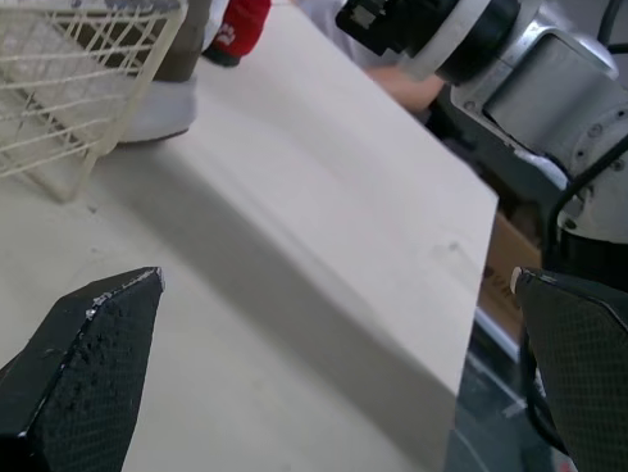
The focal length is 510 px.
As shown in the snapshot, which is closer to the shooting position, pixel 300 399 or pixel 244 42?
pixel 300 399

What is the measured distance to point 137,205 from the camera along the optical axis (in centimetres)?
23.5

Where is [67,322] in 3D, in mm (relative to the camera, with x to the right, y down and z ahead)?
(-34, 12, 68)

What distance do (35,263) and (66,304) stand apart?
0.409ft

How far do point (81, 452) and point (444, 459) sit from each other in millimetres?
235

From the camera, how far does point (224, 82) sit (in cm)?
38.5

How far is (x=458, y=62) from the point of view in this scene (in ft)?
0.754

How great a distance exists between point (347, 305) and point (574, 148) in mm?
142

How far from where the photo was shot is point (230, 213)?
28.0 cm

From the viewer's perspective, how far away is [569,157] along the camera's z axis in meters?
0.247

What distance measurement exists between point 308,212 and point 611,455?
0.897ft

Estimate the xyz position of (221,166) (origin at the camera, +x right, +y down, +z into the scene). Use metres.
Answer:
(-0.056, -0.042, 0.306)

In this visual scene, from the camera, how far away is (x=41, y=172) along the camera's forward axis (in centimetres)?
20.6

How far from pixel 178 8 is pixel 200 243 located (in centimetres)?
11.1

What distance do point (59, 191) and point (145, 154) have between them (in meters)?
0.064

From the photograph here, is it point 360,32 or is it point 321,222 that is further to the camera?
point 321,222

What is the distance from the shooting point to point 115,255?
0.680ft

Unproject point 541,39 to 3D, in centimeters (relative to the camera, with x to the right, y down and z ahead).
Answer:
(10.0, -8.6, 22.6)

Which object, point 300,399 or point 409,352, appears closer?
point 300,399

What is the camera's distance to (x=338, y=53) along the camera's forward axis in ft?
2.088

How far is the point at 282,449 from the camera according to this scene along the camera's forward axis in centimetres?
19.4
